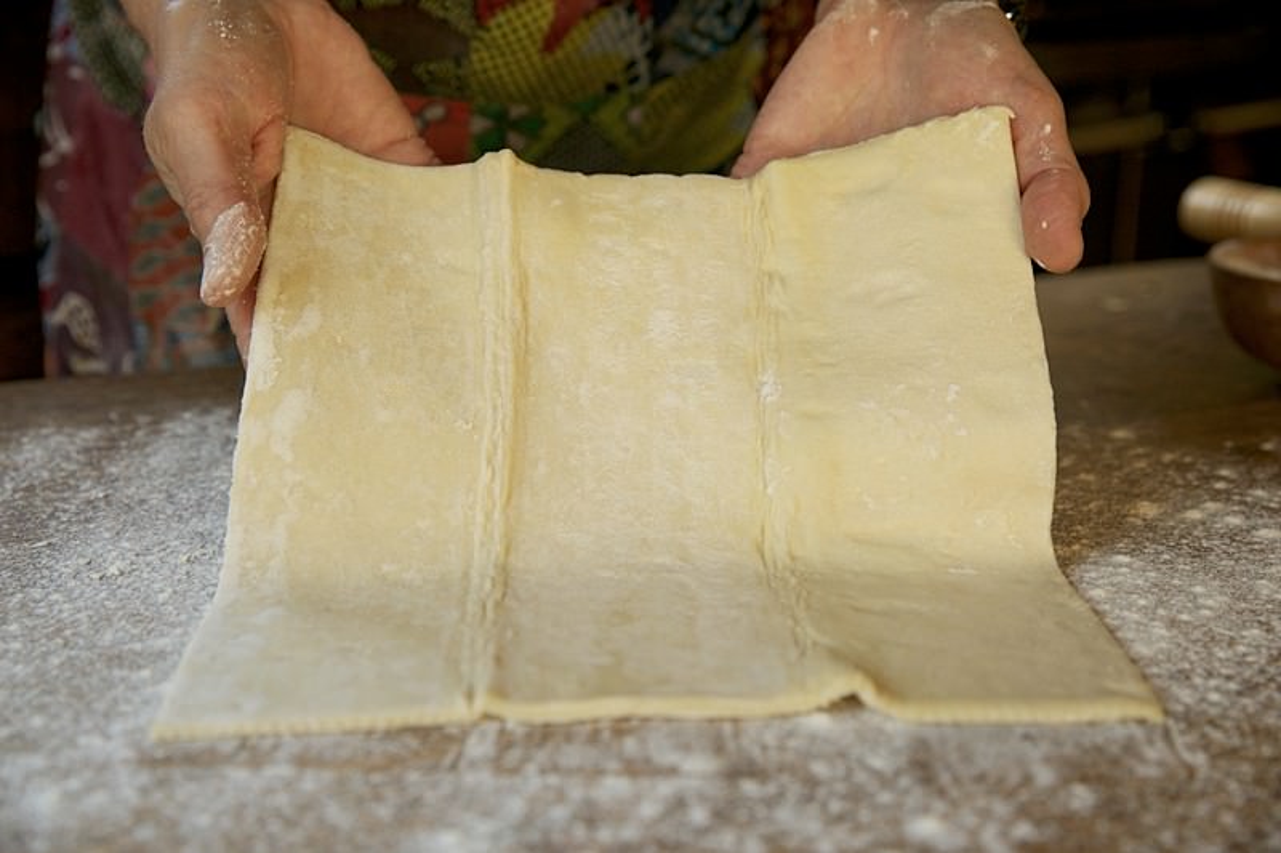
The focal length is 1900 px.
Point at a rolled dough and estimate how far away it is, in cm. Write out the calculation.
Position in the image: (650, 452)
Edge pixels: (234, 468), (1051, 436)
Size in the image = sqrt((1051 - 234)^2 + (468 - 436)^2) = 818 px
Actual size: about 27.0 cm
Distance from the camera = focal length * actual size / size in the image = 1900 * 27.0 / 818 = 62.7 cm
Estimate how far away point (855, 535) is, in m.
0.62
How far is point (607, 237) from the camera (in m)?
0.68
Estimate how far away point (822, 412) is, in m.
0.64
